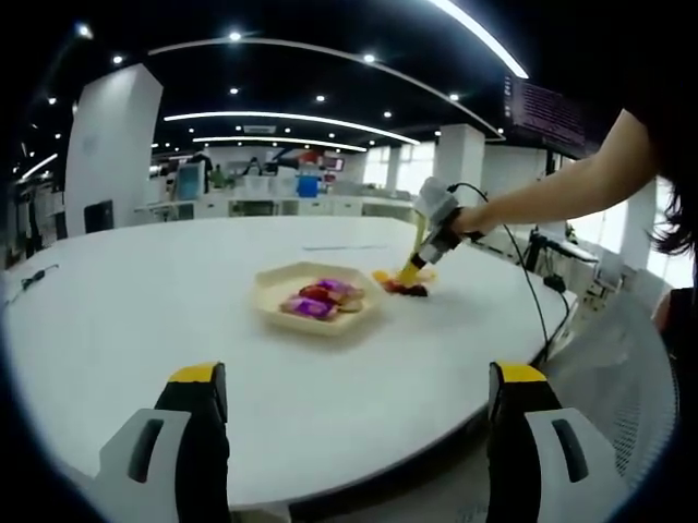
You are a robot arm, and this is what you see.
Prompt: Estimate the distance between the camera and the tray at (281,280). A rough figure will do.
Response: About 40 centimeters.

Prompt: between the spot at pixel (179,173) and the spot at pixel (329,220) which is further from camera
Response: The spot at pixel (179,173).

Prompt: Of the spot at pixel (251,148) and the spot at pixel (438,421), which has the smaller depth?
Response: The spot at pixel (438,421).

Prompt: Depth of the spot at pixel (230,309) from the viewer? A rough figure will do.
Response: About 31 centimeters.

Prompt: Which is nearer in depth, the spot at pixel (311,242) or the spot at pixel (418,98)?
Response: The spot at pixel (311,242).

